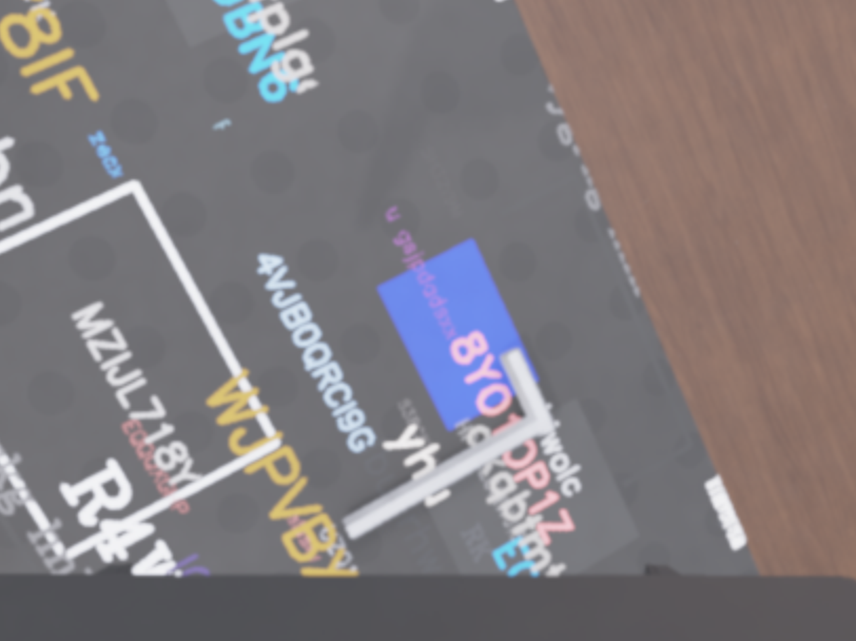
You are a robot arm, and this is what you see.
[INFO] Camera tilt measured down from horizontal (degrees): 76 deg
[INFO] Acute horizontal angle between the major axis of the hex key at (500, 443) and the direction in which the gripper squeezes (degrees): 26 deg
